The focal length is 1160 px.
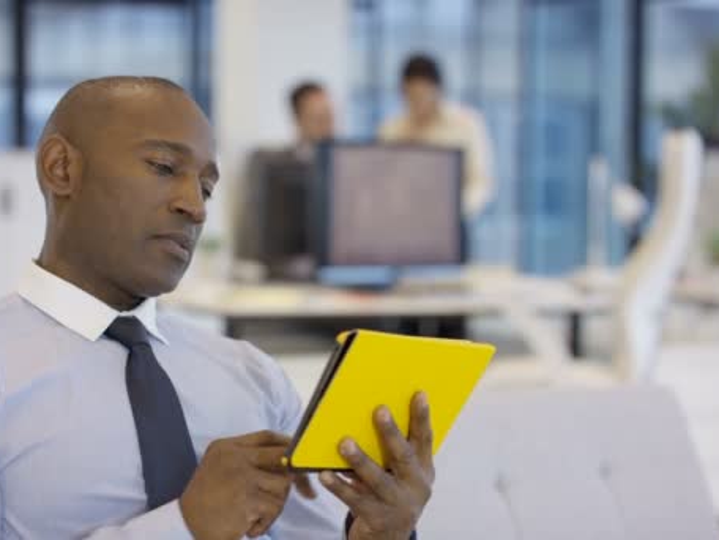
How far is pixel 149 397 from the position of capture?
1.25 meters

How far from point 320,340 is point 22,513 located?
2574 mm

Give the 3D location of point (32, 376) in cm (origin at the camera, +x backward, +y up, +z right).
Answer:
(-120, -11, -34)

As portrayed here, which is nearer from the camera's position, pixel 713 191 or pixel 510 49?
pixel 713 191

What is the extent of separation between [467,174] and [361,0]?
16.3ft

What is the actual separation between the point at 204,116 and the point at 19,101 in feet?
28.2

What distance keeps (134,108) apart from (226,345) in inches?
12.9

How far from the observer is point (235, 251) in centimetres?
436

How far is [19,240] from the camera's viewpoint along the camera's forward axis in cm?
454

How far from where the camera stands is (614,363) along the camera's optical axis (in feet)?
11.9

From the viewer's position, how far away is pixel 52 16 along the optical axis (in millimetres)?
9703

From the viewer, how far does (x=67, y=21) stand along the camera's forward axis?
9.75 m

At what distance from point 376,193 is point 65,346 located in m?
2.52

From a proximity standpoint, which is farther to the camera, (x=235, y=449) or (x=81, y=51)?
(x=81, y=51)

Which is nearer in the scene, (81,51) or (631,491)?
(631,491)

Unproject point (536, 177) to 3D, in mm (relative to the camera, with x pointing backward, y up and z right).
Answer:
(-9133, 725, 1395)

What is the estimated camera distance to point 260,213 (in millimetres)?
4129

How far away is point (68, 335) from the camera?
1.26m

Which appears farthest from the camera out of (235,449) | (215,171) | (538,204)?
(538,204)

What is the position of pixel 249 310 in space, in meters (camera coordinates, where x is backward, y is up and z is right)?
(-3.35, -0.12, -0.32)

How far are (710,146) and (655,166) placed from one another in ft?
11.1

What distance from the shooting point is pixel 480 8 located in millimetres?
9555

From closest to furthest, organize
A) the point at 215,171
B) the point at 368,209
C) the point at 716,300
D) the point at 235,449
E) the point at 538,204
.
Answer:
the point at 235,449 → the point at 215,171 → the point at 368,209 → the point at 716,300 → the point at 538,204
